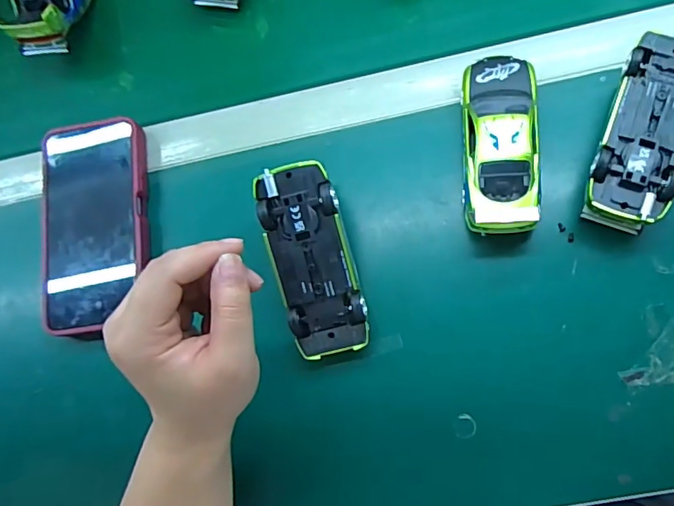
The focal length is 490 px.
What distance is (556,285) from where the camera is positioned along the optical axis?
1.071ft

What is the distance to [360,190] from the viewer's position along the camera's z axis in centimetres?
38.0

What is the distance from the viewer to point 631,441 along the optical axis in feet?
0.962

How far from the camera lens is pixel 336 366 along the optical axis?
0.348 meters

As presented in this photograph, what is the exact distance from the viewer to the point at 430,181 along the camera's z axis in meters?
0.364

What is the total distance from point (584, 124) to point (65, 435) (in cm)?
47.4

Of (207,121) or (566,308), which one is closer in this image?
(566,308)

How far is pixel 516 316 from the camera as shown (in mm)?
330

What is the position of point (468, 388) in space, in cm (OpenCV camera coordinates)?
(9.3, 9.6, 32.7)

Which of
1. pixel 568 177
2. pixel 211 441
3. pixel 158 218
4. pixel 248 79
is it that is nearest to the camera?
pixel 211 441

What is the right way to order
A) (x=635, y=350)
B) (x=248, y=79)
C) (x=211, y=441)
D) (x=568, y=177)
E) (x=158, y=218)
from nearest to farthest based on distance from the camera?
(x=211, y=441), (x=635, y=350), (x=568, y=177), (x=158, y=218), (x=248, y=79)

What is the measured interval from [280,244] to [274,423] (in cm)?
12.6

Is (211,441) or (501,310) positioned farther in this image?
(501,310)

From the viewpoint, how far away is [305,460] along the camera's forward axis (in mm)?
338

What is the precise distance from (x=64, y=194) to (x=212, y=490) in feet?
0.863

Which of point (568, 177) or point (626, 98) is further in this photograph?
point (568, 177)

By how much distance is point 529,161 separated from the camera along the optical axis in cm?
31.7

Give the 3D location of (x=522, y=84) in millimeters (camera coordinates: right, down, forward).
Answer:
(132, -117, 338)

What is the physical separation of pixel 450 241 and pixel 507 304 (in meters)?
0.061

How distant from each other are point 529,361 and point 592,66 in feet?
0.724

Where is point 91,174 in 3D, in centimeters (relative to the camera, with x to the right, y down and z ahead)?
(-18.6, -5.8, 41.2)

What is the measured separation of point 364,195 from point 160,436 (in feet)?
0.701

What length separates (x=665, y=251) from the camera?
0.315 meters
